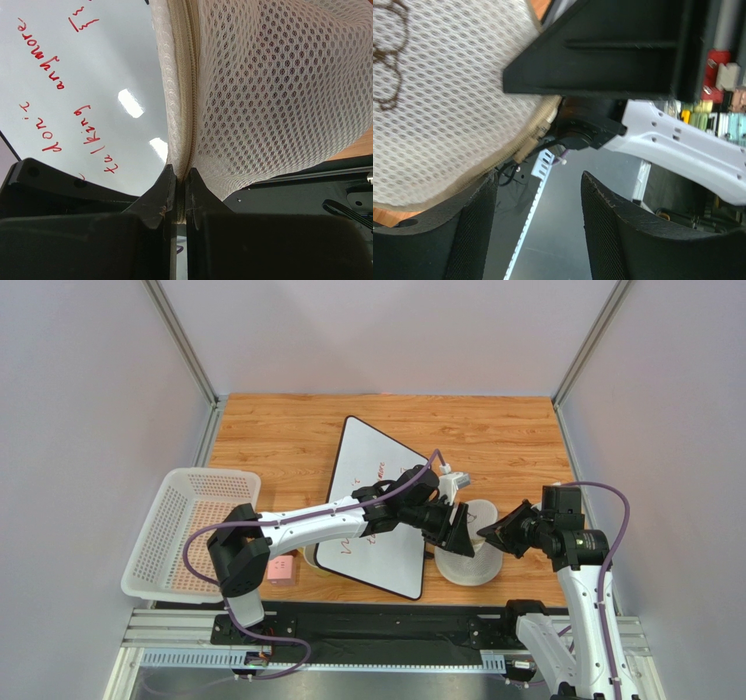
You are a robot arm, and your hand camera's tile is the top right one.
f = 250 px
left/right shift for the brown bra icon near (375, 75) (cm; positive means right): -8.4
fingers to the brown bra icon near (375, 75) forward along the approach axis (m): 0.027
